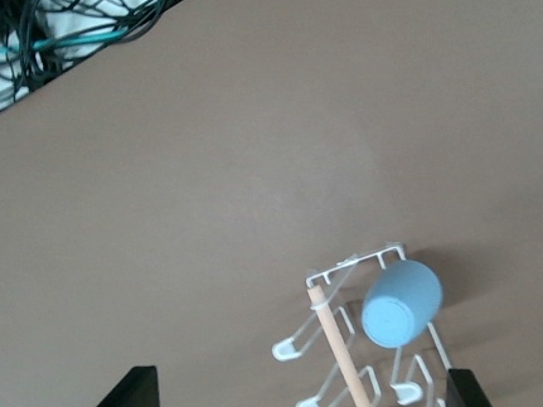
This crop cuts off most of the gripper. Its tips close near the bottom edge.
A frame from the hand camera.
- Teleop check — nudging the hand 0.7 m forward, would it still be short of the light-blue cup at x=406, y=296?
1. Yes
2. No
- 2.
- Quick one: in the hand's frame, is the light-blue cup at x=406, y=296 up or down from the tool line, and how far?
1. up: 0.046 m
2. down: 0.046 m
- 2.
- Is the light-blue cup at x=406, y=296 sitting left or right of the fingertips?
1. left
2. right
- 2.
